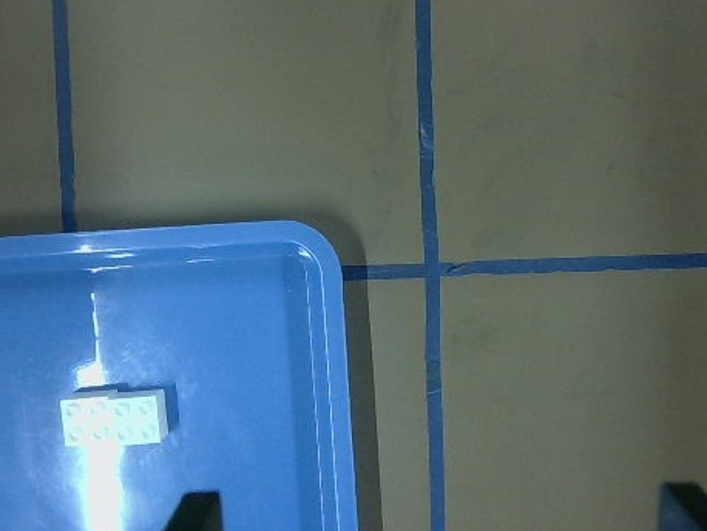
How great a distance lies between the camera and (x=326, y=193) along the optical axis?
19.11 inches

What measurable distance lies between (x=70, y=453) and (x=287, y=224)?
0.731 feet

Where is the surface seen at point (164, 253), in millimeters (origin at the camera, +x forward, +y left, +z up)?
(480, 125, 8)

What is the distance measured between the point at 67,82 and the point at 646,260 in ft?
1.34

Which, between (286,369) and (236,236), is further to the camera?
(286,369)

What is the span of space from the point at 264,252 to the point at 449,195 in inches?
5.12

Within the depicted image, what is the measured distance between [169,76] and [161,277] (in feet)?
0.44

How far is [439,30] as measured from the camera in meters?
0.47

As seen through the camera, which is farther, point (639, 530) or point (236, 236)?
point (639, 530)

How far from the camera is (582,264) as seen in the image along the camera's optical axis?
483mm

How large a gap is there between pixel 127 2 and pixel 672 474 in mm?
491

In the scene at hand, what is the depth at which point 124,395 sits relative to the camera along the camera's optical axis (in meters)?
0.49

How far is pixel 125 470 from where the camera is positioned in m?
0.51

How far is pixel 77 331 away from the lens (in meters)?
0.50

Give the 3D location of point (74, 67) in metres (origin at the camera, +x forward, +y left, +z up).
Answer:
(0.484, 0.186, 0.133)

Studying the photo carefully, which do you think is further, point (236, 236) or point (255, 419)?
point (255, 419)

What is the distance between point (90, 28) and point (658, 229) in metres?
0.41

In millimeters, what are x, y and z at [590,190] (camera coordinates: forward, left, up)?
(479, -160, 51)

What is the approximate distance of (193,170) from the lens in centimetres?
48.7

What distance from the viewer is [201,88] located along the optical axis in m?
0.48

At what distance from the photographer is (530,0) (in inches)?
18.48
